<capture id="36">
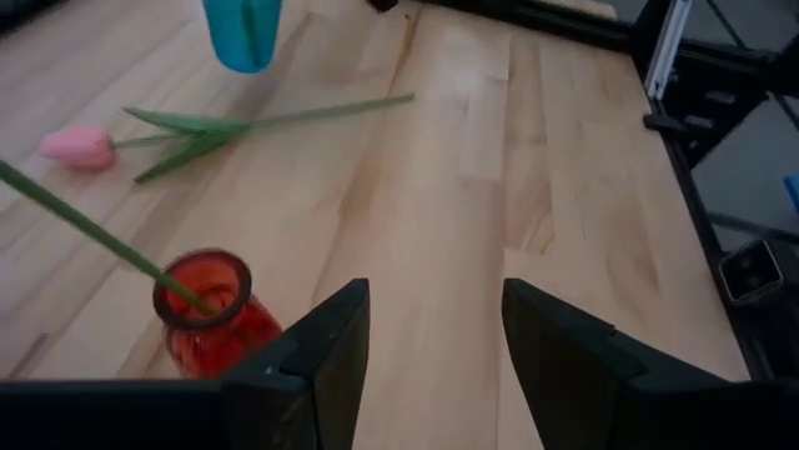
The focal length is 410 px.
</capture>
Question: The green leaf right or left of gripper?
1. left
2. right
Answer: 1. left

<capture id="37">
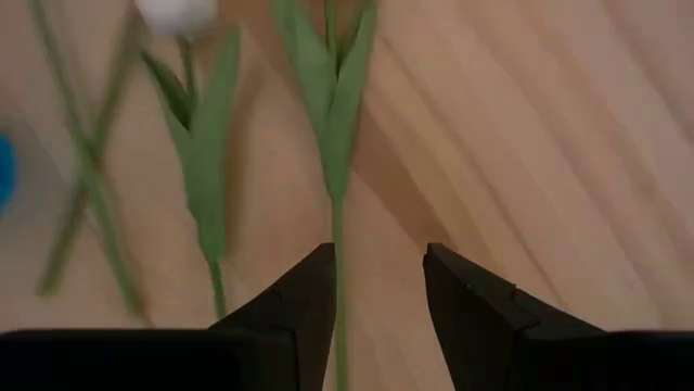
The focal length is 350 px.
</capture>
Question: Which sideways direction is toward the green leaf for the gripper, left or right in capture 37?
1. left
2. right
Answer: 1. left

